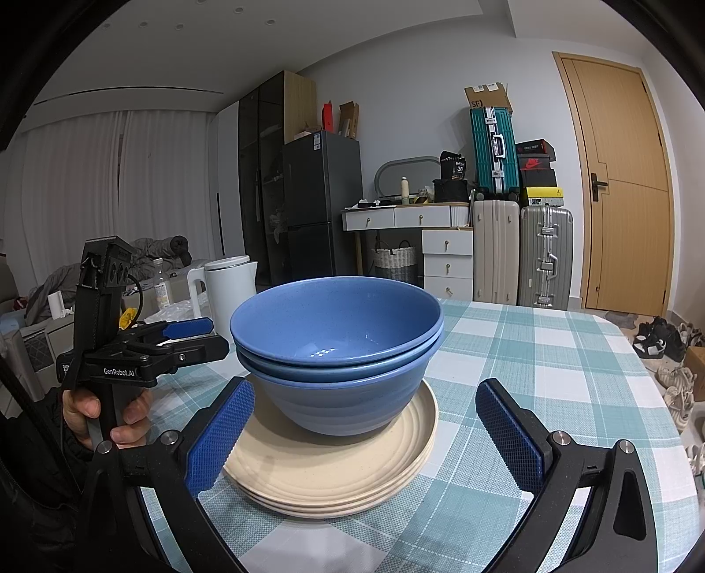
the point at (331, 440) camera depth (cm) = 23.2
camera-to-point at (223, 287) distance (cm) = 69.2
depth margin the point at (297, 157) over the point at (590, 358) (cm) = 193.3
which nearer the point at (355, 218) vs the point at (331, 411) = point at (331, 411)
the point at (490, 491) camera range (cm) = 16.9
